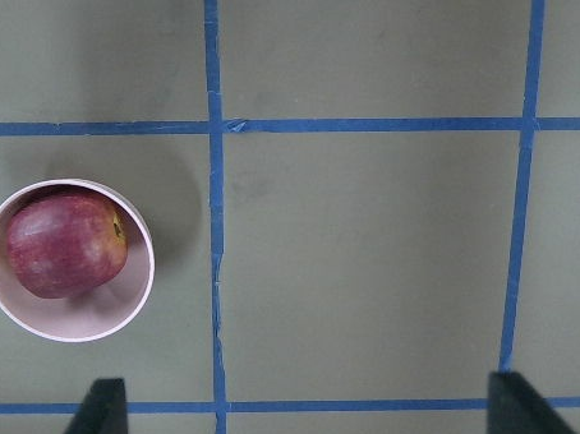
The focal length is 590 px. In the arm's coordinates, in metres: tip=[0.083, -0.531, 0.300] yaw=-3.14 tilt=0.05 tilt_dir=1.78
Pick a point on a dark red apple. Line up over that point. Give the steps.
Dark red apple: at (65, 236)
Going straight down, the gripper lands at: (273, 191)
Error right in the image ~ -0.141 m
Error up in the image ~ -0.016 m
Image right, in the arm's axes = (cos(yaw), sin(yaw)) = (cos(-3.14), sin(-3.14)) = (-1.000, -0.002)
Image up, in the arm's axes = (-sin(yaw), cos(yaw)) = (0.002, -1.000)
Move = error right * image right + error up * image up = -0.141 * (-1.000, -0.002) + (-0.016) * (0.002, -1.000) = (0.141, 0.016) m
Target = tip + move = (0.083, -0.531) + (0.141, 0.016) = (0.224, -0.515) m
Distance to move = sqrt(0.141**2 + 0.016**2) = 0.142 m
Already lined up (within 0.02 m)? 0.142 >= 0.02, so no
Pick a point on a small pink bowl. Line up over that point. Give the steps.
Small pink bowl: at (99, 313)
Going straight down, the gripper lands at: (273, 191)
Error right in the image ~ -0.132 m
Error up in the image ~ -0.085 m
Image right, in the arm's axes = (cos(yaw), sin(yaw)) = (cos(-3.14), sin(-3.14)) = (-1.000, -0.002)
Image up, in the arm's axes = (-sin(yaw), cos(yaw)) = (0.002, -1.000)
Move = error right * image right + error up * image up = -0.132 * (-1.000, -0.002) + (-0.085) * (0.002, -1.000) = (0.132, 0.085) m
Target = tip + move = (0.083, -0.531) + (0.132, 0.085) = (0.215, -0.446) m
Distance to move = sqrt(0.132**2 + 0.085**2) = 0.157 m
Already lined up (within 0.02 m)? 0.157 >= 0.02, so no
